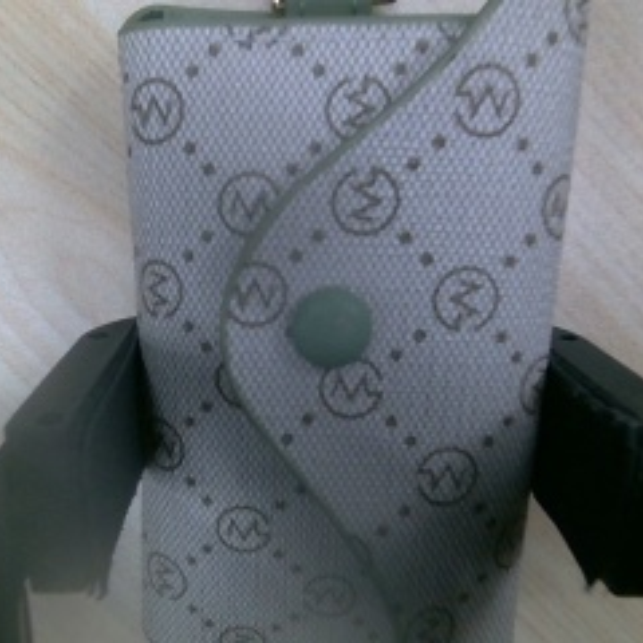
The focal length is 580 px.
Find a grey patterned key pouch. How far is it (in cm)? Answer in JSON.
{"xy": [349, 140], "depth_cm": 6.3}
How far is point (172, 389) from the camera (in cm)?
7.5
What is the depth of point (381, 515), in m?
0.072
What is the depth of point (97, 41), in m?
0.096
